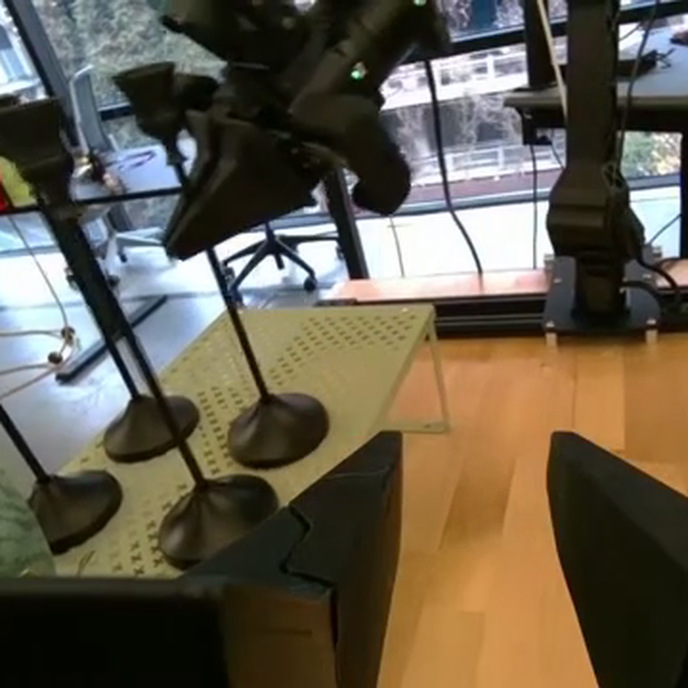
Input: Along the gripper's own up/down axis, how far is the stand holder at (x=73, y=499) from the gripper's pointing line in metres? Leave out the unit. Use signs: + is down.
Output: +0.161
